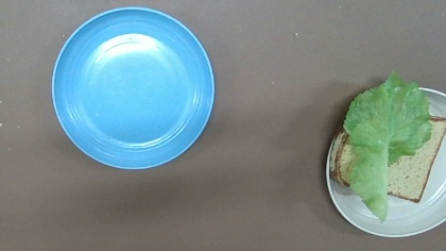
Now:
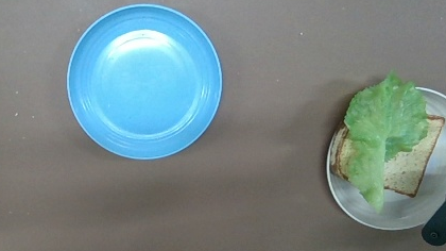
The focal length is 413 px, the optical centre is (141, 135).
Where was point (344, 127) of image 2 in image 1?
[343, 131]
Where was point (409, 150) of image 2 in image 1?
[412, 154]
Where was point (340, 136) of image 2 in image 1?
[339, 141]
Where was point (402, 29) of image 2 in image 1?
[403, 27]
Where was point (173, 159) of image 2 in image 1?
[166, 167]
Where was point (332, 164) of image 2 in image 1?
[332, 170]
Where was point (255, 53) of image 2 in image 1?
[249, 56]
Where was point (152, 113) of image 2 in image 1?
[142, 120]
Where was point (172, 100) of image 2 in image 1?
[163, 106]
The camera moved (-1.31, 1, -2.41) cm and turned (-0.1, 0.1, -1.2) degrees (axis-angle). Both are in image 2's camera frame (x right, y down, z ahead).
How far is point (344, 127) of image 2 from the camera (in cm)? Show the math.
In image 1: (343, 131)
Lens distortion: small
Corrected for the turn = (343, 131) rotated by (0.1, -0.1, 1.2) degrees = (342, 135)
Disparity in y = 135 - 127 = 8 px, too small to triangulate
Depth ≈ 52.2 cm
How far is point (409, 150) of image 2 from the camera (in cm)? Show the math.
In image 1: (412, 154)
Lens distortion: small
Corrected for the turn = (412, 154) rotated by (0.1, -0.1, 1.2) degrees = (410, 159)
Disparity in y = 159 - 150 = 9 px, too small to triangulate
Depth ≈ 52.7 cm
